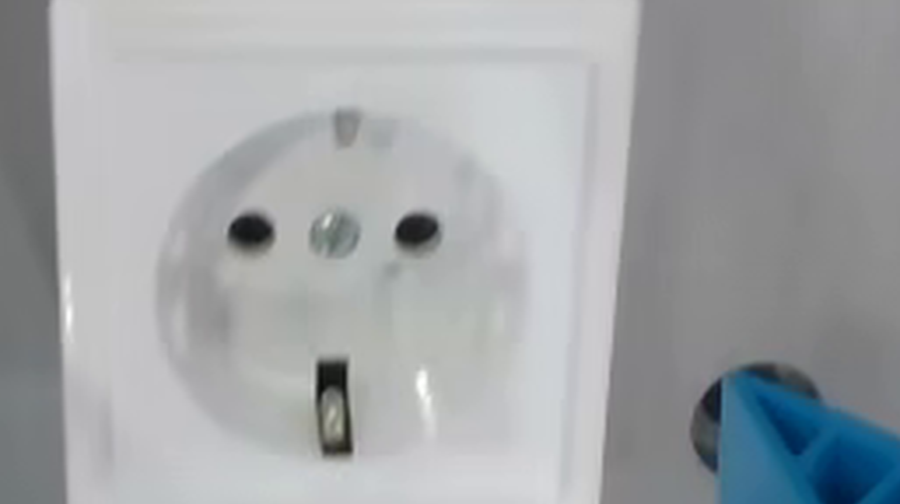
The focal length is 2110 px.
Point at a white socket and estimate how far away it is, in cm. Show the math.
Pixel: (344, 110)
Endpoints: (61, 210), (621, 210)
Size in the image = 621 - 61 = 560 px
Physical size ~ 6.1 cm
Depth = focal length * physical size / size in the image = 2110 * 6.1 / 560 = 23.0 cm
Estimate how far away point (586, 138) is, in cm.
22.5
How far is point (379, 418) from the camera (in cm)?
24.0
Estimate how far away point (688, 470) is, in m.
0.295
